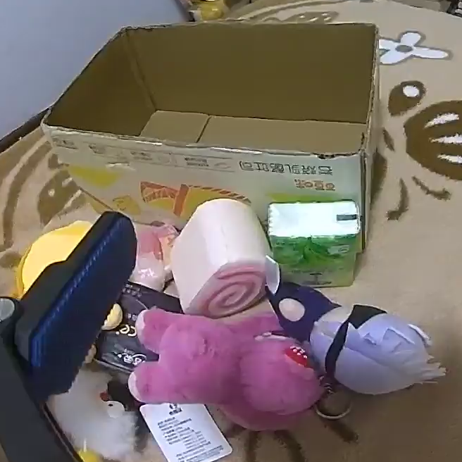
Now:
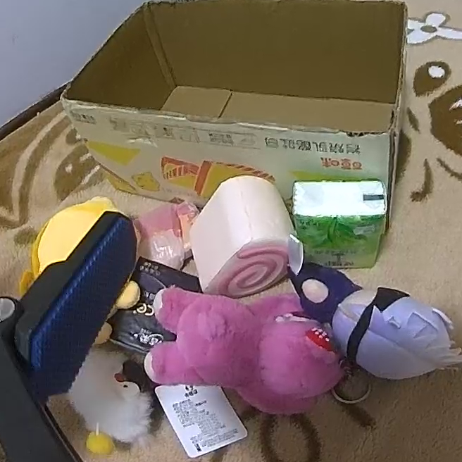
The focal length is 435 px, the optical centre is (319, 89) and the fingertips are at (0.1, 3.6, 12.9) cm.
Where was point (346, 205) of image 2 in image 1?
[320, 226]
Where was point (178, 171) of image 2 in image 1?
[157, 195]
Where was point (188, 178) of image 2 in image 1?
[167, 201]
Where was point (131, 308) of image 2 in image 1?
[114, 329]
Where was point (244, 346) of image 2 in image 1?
[225, 364]
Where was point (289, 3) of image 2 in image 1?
[264, 27]
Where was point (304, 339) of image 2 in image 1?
[283, 356]
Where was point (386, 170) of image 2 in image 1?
[359, 190]
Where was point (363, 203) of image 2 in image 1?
[337, 224]
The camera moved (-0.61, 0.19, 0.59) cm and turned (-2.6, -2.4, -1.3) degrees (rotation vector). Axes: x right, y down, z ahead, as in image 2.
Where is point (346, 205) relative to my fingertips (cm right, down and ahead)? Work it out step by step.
Match in image 1: (320, 226)
Lens distortion: too large to triangulate
Estimated depth ≈ 24.5 cm
Right of the camera ≈ 1.5 cm
Down from the camera ≈ 6.7 cm
From the fingertips = (right, down, depth) - fingertips = (1.5, 6.7, 24.5) - (0.1, 3.6, 12.9) = (1.4, 3.1, 11.6) cm
Is that point where the fingertips would close? no
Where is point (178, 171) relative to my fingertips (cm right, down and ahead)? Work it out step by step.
Match in image 1: (157, 195)
Lens distortion: too large to triangulate
Estimated depth ≈ 30.4 cm
Right of the camera ≈ -10.4 cm
Down from the camera ≈ 6.0 cm
From the fingertips = (right, down, depth) - fingertips = (-10.4, 6.0, 30.4) - (0.1, 3.6, 12.9) = (-10.5, 2.4, 17.5) cm
Is that point where the fingertips would close? no
